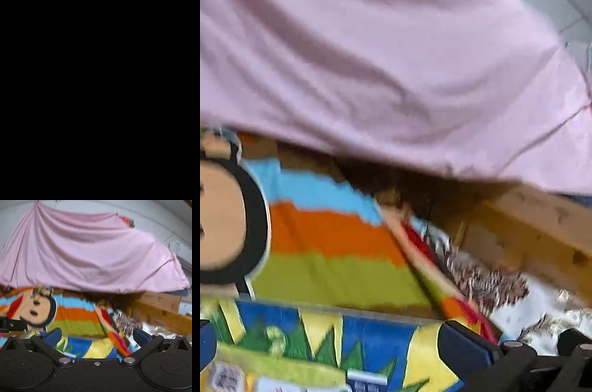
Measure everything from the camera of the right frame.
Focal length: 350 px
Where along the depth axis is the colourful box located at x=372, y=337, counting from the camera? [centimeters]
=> 39.7 centimeters
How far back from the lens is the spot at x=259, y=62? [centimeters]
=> 60.1 centimeters
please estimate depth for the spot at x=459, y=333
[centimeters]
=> 12.0 centimeters
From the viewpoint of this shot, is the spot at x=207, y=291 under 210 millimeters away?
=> no
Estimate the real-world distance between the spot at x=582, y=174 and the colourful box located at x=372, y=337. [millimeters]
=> 645 millimeters
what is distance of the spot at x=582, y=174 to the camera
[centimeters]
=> 75.8 centimeters
